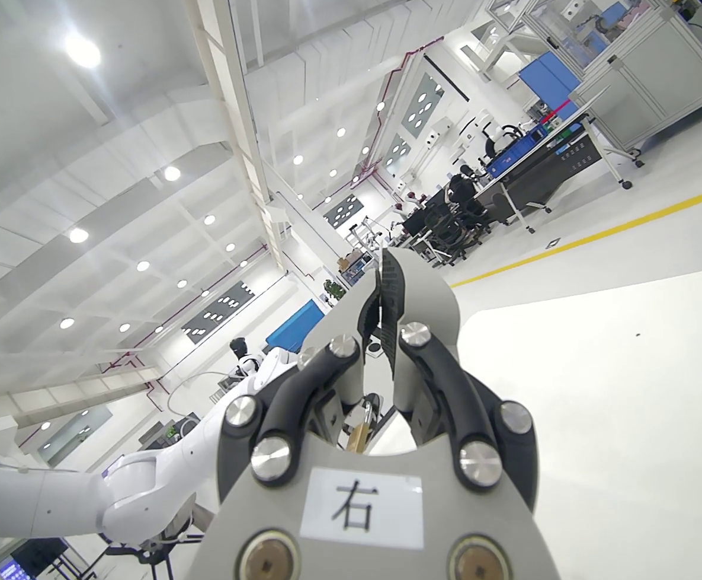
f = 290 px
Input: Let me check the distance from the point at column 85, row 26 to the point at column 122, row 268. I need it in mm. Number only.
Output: 3152
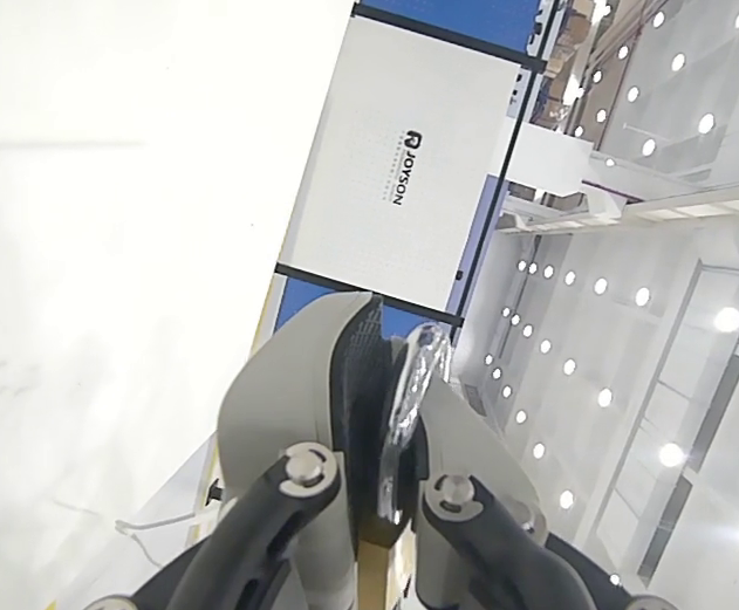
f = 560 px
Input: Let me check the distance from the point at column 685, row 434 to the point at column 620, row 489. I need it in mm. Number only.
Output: 1037
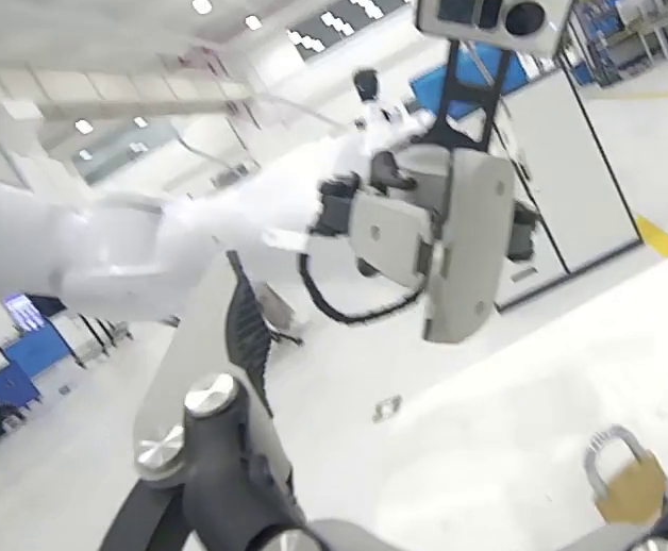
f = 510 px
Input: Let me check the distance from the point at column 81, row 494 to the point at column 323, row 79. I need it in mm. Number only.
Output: 4784
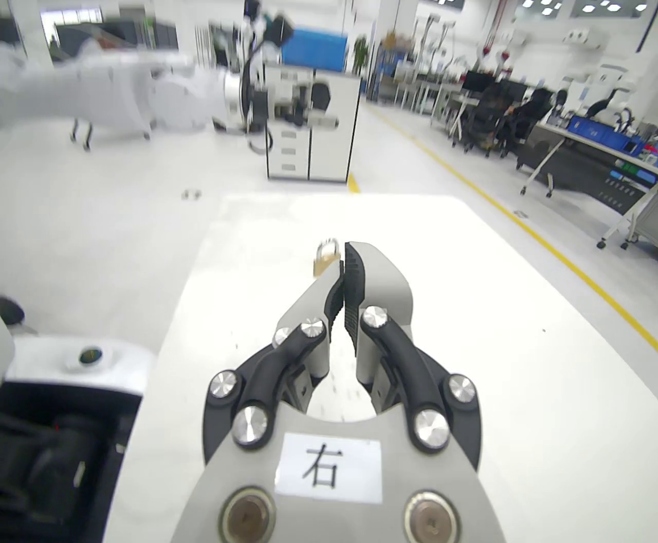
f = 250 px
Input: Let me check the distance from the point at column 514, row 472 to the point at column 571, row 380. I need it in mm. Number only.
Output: 149
